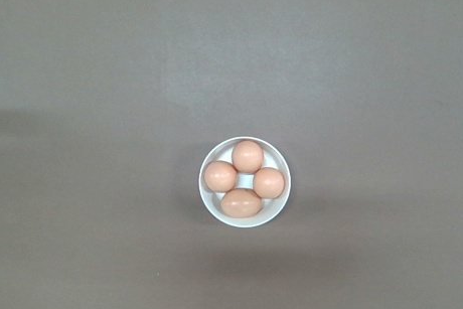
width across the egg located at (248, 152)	0.040 m
